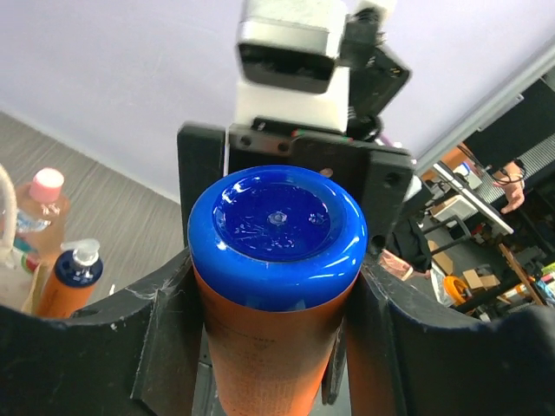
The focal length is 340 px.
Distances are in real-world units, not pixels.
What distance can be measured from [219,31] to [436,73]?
42.1cm

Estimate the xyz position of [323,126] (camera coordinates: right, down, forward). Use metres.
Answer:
(0.024, -0.043, 0.177)

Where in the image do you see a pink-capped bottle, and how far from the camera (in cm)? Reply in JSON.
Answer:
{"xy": [46, 204], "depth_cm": 41.8}

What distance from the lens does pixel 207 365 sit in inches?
23.27

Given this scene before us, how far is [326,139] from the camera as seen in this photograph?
0.169 m

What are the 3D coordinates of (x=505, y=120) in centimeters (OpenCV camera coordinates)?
(55.0, -21.4, 81.3)

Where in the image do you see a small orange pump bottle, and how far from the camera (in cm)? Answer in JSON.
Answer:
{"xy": [74, 277], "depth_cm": 41.6}

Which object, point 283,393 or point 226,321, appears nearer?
point 226,321

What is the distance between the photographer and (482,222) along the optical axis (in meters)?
3.858

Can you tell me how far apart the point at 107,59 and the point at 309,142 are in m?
0.641

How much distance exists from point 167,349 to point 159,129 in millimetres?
723

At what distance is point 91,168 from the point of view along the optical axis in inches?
28.08

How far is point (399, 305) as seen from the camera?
79 millimetres

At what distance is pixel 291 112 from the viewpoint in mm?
174

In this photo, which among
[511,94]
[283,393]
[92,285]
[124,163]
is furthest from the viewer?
[124,163]

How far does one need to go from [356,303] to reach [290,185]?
0.143 ft

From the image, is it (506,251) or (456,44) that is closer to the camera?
(456,44)

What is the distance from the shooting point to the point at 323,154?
172mm

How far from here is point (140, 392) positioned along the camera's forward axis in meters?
0.073
